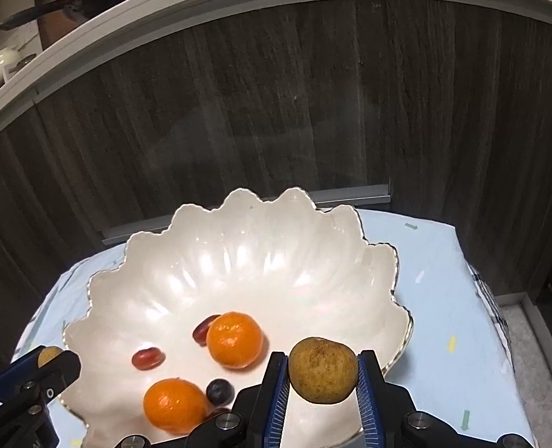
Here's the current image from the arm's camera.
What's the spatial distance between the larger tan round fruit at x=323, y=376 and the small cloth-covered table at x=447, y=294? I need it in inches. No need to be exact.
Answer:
8 inches
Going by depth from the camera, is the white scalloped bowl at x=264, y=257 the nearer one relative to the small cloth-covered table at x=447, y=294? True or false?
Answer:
False
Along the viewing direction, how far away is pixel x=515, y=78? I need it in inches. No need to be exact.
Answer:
14 inches
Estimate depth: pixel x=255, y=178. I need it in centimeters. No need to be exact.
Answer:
53 centimeters
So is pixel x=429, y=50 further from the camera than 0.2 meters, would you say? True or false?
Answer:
True
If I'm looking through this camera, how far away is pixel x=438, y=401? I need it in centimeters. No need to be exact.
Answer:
18 centimeters
